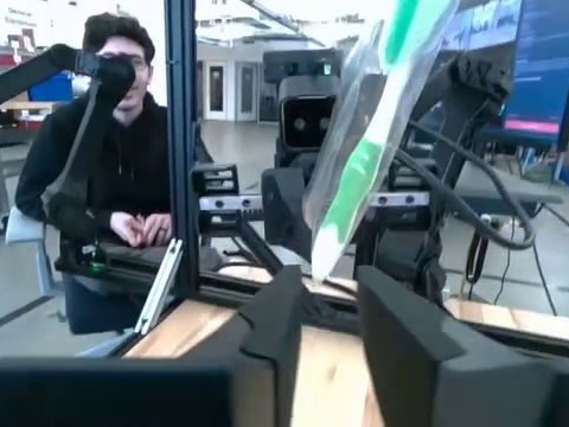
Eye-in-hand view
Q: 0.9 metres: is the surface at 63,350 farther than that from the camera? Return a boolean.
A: True
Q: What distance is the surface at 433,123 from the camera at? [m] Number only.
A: 0.478
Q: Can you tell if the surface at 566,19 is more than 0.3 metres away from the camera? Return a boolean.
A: True
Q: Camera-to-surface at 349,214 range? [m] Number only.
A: 0.156
